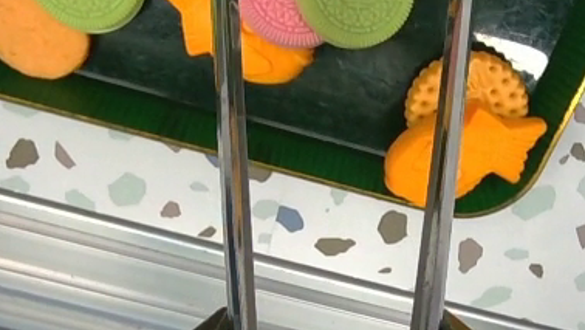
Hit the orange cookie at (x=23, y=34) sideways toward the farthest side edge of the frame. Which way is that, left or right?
right

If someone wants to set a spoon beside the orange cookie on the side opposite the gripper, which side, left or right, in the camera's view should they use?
left

